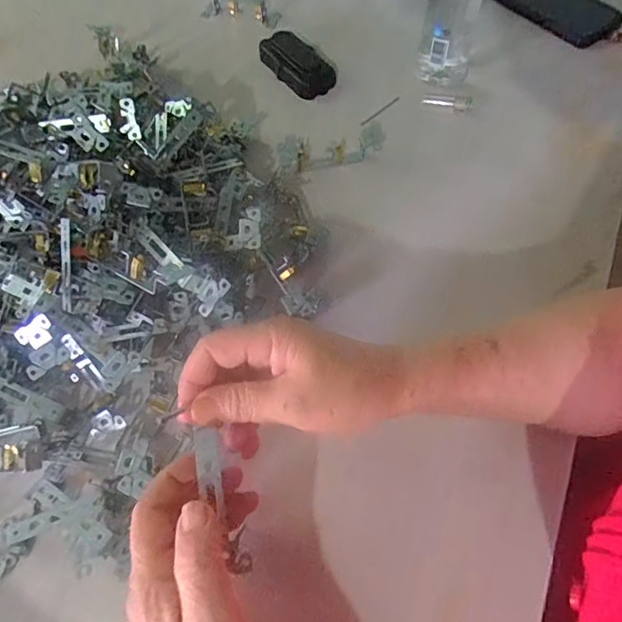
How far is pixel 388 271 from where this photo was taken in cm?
44.6

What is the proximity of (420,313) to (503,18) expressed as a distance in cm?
42.3

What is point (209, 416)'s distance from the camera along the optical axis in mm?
290

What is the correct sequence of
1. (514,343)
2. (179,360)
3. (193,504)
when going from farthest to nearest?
(179,360), (514,343), (193,504)

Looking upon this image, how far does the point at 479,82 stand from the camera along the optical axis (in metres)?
0.562

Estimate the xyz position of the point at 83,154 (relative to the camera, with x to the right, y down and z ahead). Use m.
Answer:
(-0.187, -0.128, 0.395)

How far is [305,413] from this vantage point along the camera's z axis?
275mm

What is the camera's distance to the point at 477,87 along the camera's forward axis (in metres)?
0.562

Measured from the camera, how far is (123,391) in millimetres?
405

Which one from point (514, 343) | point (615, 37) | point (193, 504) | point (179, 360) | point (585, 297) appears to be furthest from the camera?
point (615, 37)

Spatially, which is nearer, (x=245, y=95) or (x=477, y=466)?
(x=477, y=466)

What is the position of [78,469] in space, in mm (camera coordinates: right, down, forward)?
(-183, 124, 378)

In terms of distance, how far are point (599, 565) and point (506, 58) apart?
1.789 ft

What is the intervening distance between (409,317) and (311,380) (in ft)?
0.604

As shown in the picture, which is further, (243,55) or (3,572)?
(243,55)

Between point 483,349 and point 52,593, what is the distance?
0.346 meters

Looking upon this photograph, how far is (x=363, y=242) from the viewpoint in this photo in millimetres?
455

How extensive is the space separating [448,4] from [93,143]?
37.5cm

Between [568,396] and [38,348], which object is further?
[38,348]

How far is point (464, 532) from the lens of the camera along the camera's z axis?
1.141 feet

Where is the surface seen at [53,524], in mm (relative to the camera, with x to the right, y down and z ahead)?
(-182, 150, 338)

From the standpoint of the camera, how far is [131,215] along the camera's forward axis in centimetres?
40.1
